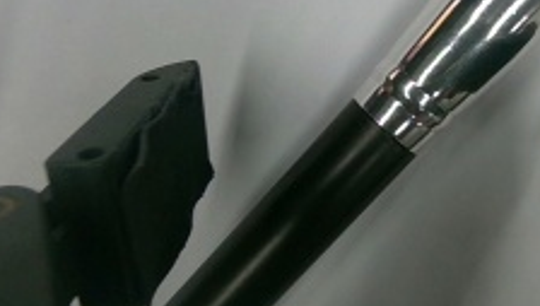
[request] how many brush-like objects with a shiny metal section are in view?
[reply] There is one.
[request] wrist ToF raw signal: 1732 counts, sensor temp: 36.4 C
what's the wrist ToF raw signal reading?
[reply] 1732 counts
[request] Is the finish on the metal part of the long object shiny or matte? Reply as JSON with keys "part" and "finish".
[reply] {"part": "metal section", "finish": "shiny"}
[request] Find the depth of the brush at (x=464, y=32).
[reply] 87 mm.
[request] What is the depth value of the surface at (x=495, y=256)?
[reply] 112 mm.
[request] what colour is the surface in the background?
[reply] The background surface is grey.
